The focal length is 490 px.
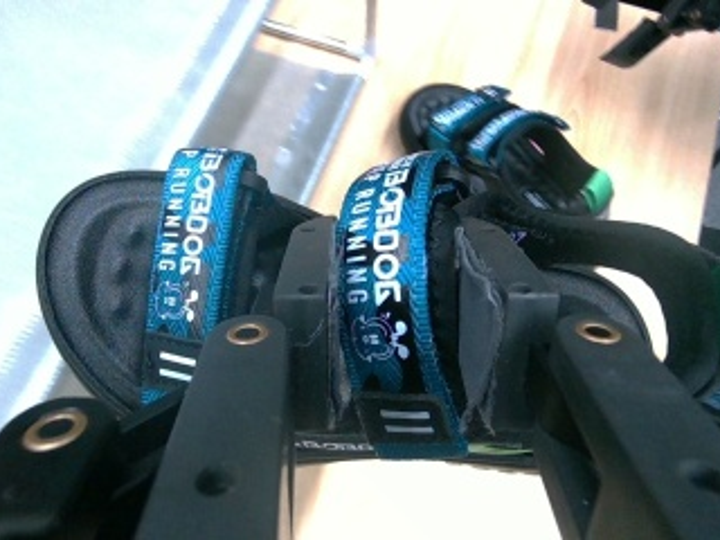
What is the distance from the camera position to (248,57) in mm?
442

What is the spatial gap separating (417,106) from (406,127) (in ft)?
0.06

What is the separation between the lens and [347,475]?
0.33 metres

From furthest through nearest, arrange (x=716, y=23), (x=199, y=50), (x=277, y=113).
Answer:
(x=277, y=113) > (x=716, y=23) > (x=199, y=50)

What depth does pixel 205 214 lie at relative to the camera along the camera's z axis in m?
0.13

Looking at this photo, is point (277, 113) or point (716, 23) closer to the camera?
point (716, 23)

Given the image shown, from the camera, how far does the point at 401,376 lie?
0.10 meters

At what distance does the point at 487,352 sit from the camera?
0.09 m

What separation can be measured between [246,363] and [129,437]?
0.02m

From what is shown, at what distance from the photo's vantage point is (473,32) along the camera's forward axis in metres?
0.45

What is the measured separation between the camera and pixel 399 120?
0.39m

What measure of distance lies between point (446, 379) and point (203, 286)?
0.07 m

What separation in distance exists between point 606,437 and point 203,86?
199 millimetres

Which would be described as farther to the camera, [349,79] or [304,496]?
[349,79]

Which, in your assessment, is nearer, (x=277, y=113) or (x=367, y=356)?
(x=367, y=356)

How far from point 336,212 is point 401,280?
299 millimetres

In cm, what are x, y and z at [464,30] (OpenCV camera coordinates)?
(9.8, -22.4, 45.4)

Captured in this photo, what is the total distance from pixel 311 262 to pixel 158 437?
1.60 inches

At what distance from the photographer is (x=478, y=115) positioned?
35.0 cm

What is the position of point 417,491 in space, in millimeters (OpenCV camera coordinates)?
(38, 147, 322)

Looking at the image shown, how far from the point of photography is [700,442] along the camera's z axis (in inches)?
2.18

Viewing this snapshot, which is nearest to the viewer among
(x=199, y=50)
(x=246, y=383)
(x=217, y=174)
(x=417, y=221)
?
(x=246, y=383)

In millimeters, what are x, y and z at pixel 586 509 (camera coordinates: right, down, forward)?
(30, 32, 64)
